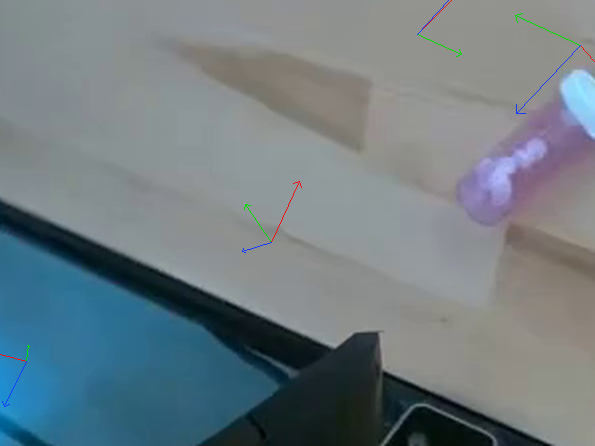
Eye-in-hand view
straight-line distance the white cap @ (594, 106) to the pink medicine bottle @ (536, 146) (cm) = 3.4
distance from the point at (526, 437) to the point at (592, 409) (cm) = 3.6
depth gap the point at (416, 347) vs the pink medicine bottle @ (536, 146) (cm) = 6.1
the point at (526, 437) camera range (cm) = 27.1
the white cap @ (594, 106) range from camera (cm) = 19.7
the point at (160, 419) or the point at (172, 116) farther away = point at (160, 419)
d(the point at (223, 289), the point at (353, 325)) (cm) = 7.8
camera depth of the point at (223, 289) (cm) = 35.0
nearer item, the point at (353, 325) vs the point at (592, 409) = point at (592, 409)
